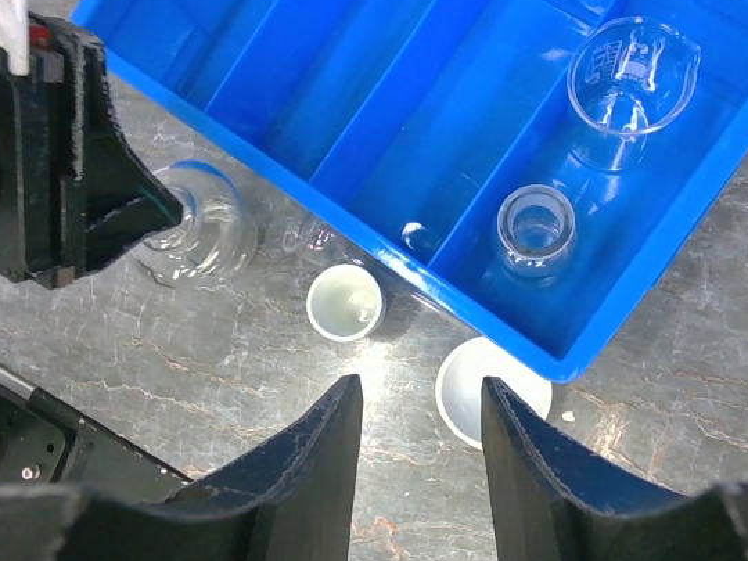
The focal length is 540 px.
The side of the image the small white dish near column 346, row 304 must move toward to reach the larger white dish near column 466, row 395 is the right.
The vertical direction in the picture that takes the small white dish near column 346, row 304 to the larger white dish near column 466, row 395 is down.
